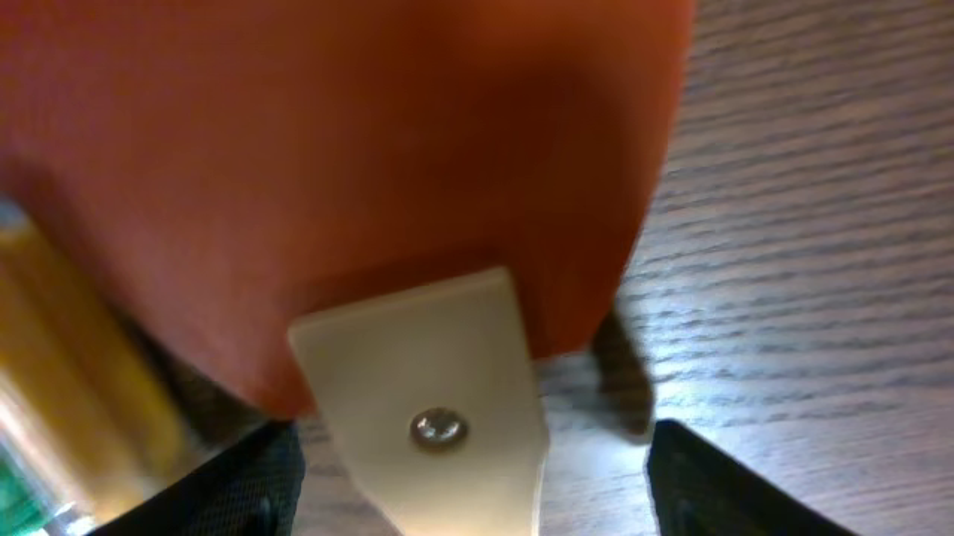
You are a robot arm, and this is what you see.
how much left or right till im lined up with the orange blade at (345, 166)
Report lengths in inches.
0.7 in to the left to line up with the orange blade at (345, 166).

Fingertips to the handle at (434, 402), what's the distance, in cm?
About 2.8 cm.

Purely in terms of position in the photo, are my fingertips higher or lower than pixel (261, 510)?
The fingertips are higher in the photo.

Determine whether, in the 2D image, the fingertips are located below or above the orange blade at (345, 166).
In the 2D image, the fingertips are below the orange blade at (345, 166).

